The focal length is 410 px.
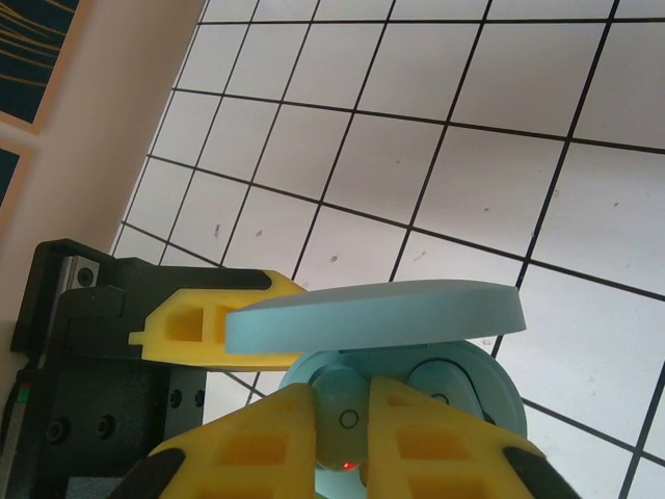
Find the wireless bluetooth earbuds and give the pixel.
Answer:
[348,426]

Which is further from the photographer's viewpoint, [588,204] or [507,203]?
[507,203]

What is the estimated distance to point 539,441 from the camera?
288 mm

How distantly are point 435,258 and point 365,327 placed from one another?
0.296 m

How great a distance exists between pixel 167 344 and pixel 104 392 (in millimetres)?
32

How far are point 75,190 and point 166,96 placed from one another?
185 millimetres

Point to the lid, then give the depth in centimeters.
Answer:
(374,313), 6.6 centimeters

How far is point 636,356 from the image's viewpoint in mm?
271

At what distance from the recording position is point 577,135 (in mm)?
315

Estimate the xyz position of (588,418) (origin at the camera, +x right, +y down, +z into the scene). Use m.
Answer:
(0.175, 0.112, 0.277)

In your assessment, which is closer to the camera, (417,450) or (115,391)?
(417,450)

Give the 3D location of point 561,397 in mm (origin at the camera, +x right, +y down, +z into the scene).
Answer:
(162, 101, 287)

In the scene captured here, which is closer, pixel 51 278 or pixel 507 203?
pixel 51 278

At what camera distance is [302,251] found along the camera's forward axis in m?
0.417

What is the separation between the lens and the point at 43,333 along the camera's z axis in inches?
4.60

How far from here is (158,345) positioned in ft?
0.350

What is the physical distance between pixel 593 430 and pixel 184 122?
1.806 feet

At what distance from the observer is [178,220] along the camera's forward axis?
0.515 metres

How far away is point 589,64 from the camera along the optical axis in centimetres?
32.1
